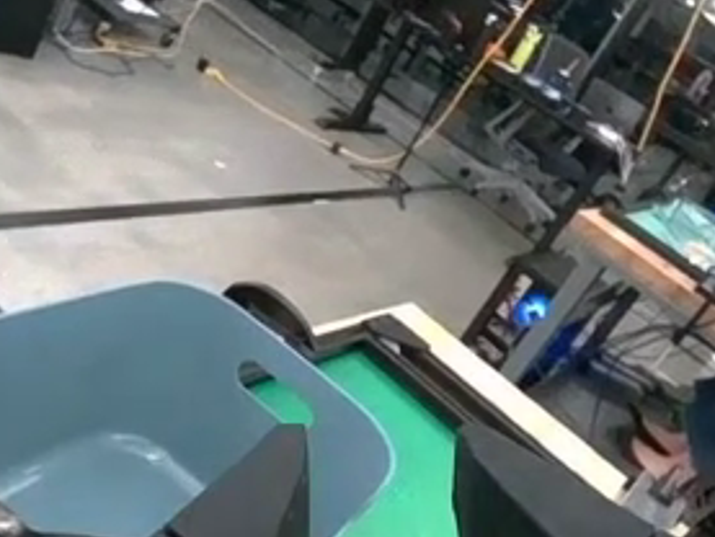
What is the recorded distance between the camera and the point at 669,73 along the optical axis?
4.538 m

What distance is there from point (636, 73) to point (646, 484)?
4209mm

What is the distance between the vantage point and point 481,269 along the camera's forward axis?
3907 millimetres

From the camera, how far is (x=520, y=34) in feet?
14.154

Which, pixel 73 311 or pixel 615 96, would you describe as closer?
pixel 73 311

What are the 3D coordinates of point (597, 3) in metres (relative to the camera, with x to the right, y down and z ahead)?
(1.278, -1.415, 4.660)

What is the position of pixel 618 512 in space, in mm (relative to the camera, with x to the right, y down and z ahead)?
(24, 23, 79)

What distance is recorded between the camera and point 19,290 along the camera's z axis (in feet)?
6.592

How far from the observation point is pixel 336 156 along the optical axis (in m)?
4.256

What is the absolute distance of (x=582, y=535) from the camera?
7.4cm

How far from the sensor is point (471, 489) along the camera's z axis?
0.314 ft

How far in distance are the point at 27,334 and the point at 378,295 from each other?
8.874ft

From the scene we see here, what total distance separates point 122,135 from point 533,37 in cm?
235.3

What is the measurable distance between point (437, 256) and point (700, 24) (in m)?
2.045

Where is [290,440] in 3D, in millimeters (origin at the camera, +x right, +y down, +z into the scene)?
(-8, 21, 101)

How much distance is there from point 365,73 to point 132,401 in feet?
17.419

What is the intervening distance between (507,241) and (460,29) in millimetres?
1121

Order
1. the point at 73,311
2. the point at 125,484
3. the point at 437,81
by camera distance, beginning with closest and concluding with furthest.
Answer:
the point at 73,311 → the point at 125,484 → the point at 437,81

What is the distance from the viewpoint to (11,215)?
7.473 ft

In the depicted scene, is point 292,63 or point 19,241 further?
point 292,63

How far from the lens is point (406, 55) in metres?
5.337

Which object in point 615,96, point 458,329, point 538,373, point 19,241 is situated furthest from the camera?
point 615,96

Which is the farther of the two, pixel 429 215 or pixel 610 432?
pixel 429 215
